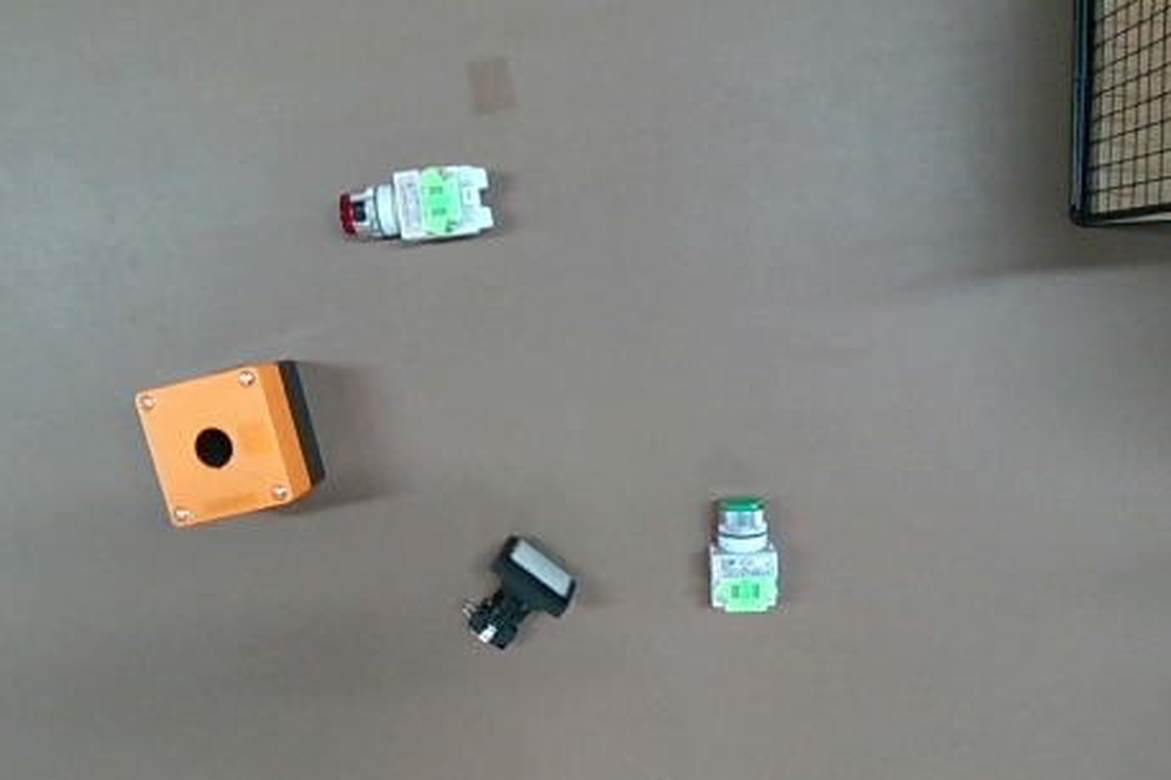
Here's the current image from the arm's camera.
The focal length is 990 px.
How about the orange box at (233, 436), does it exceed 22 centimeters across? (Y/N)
N.
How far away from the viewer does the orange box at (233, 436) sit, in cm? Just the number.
53.1
